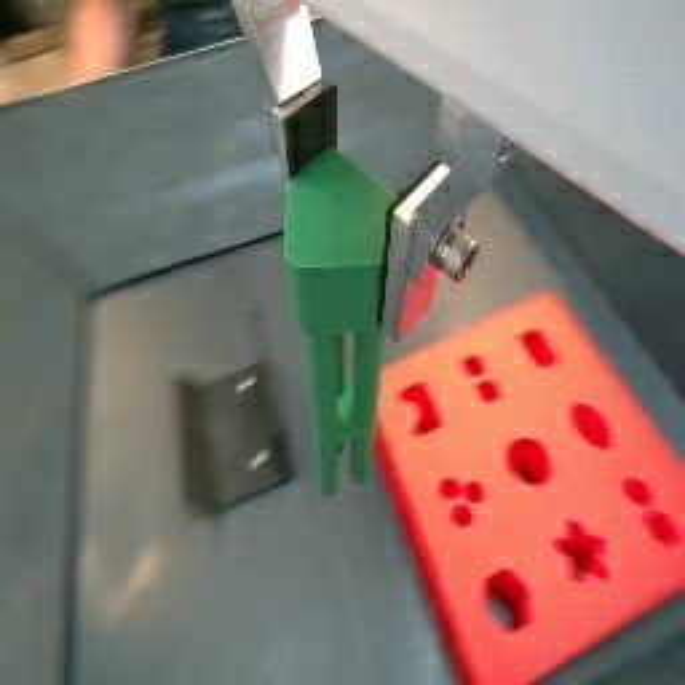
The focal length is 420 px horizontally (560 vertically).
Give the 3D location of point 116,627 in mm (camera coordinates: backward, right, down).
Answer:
(-376, -198, 194)

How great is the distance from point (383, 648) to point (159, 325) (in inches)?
15.55

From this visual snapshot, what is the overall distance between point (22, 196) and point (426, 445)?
0.574 meters

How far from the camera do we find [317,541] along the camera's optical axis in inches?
15.75

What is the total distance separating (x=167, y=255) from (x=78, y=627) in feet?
1.170

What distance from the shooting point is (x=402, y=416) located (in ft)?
1.316

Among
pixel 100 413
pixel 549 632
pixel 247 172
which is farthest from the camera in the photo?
pixel 247 172

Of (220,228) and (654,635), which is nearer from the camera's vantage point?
(654,635)

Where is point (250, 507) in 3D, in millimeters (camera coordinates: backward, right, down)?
(-421, -85, 125)

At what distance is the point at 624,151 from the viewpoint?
0.059m

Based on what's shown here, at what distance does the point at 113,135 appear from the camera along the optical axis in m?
0.563

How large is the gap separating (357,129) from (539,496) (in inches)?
17.37

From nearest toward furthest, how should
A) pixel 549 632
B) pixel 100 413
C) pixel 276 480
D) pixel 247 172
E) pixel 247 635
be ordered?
1. pixel 549 632
2. pixel 247 635
3. pixel 276 480
4. pixel 100 413
5. pixel 247 172

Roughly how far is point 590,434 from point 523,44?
0.414m

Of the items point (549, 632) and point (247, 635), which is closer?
point (549, 632)

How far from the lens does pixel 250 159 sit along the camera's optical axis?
0.595m

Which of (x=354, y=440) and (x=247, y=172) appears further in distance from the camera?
(x=247, y=172)

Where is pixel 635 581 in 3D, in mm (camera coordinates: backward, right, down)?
(-319, 232, 139)

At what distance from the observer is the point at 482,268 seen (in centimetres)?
55.4

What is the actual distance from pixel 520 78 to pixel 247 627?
1.280ft

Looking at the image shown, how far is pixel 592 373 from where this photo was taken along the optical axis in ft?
1.338

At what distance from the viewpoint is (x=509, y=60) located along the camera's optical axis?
65 mm

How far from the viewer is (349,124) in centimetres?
60.6
